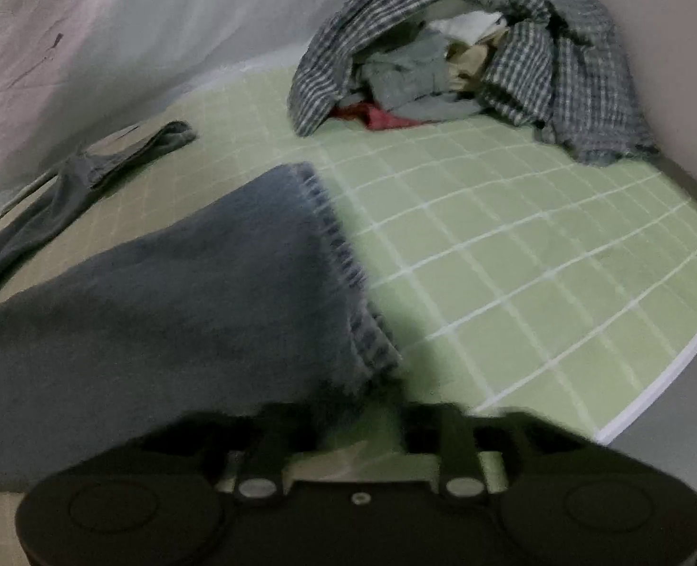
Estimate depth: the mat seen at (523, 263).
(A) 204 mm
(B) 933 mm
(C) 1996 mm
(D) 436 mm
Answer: (A) 204 mm
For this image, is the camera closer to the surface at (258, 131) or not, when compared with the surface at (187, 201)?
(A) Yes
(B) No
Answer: (B) No
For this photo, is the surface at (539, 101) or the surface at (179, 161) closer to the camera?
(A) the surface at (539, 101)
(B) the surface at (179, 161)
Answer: (A) the surface at (539, 101)
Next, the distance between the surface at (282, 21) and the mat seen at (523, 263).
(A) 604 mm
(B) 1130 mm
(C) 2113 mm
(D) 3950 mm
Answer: (A) 604 mm
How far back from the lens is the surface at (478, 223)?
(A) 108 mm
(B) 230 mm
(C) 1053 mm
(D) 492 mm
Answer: (B) 230 mm
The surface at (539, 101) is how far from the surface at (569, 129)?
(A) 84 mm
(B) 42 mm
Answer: (B) 42 mm
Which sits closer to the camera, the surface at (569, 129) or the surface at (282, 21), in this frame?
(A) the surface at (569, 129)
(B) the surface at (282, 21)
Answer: (A) the surface at (569, 129)
